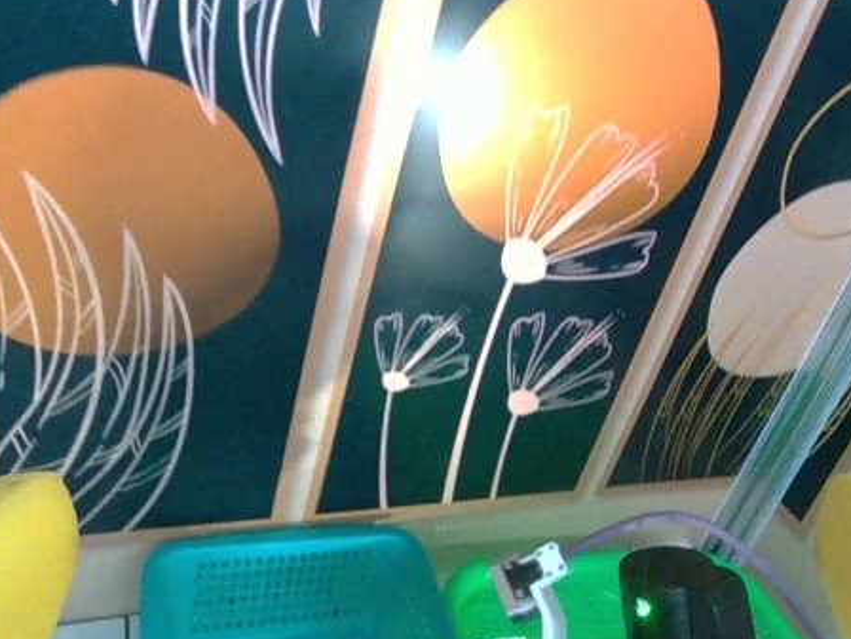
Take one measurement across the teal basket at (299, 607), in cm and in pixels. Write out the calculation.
Real size: about 26.0 cm
Edges: (143, 607), (445, 607)
Size in pixels = 445 - 143 = 302 px
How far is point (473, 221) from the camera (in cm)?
63.3
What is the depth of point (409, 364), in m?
0.684
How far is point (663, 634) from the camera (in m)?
0.423
